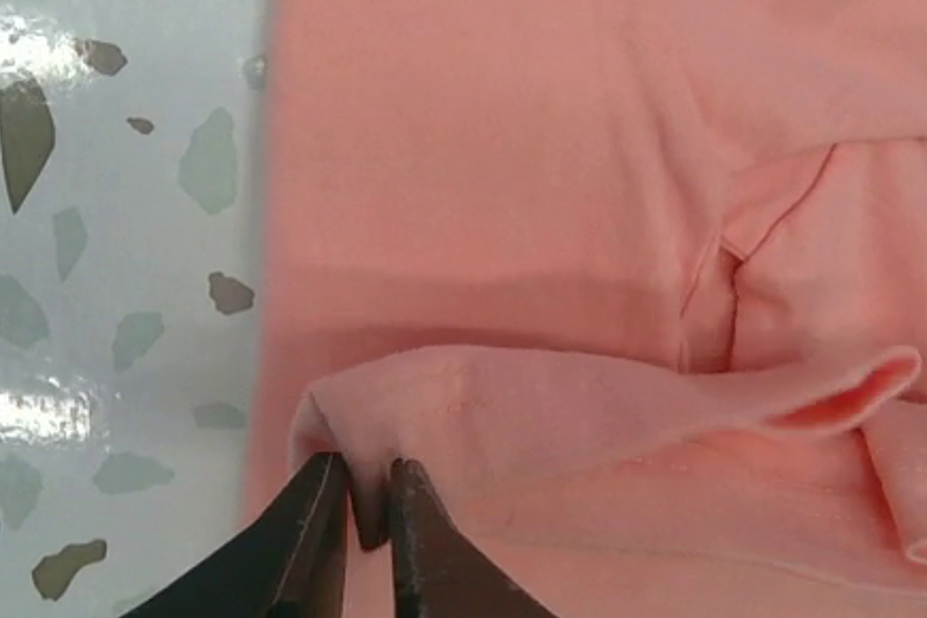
From the end effector fingertips to the pink t-shirt at (676, 135) it is 11 cm.
